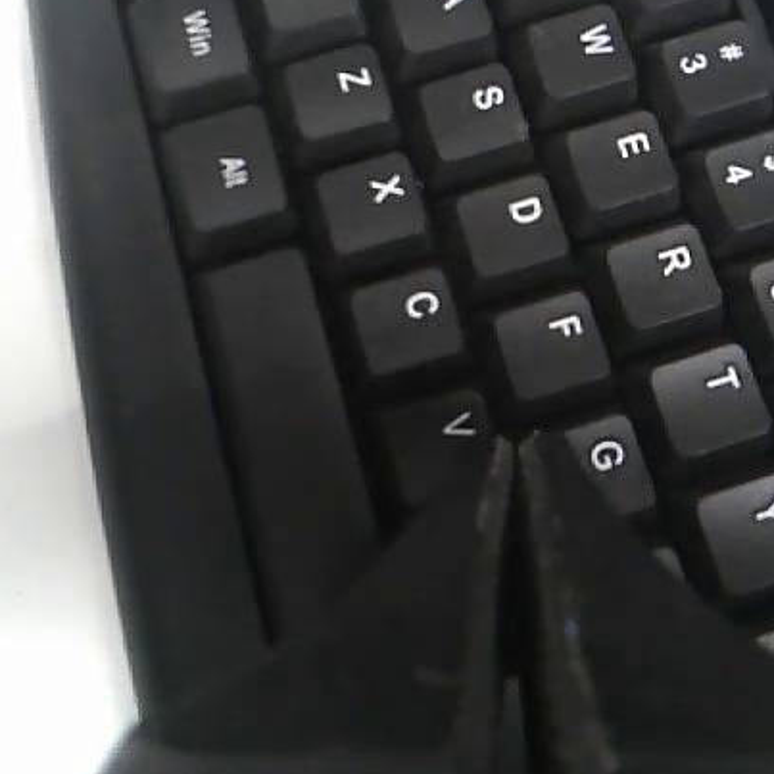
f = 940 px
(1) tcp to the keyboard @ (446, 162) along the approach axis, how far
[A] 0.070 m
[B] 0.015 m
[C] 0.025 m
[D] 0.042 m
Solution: [D] 0.042 m
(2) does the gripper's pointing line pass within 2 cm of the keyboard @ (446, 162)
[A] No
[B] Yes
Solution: [A] No
